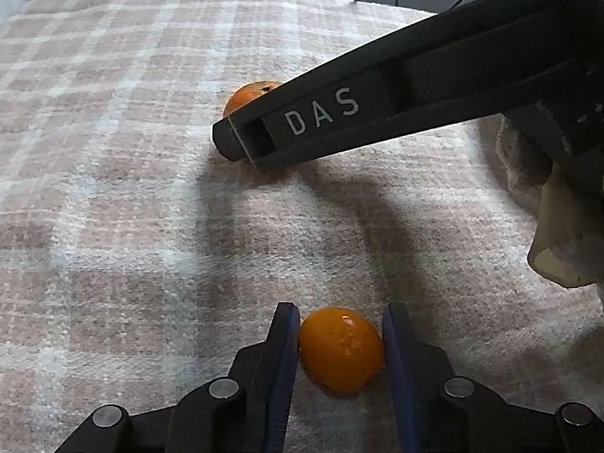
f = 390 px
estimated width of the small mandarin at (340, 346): 2.8cm
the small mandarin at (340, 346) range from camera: 11.2cm
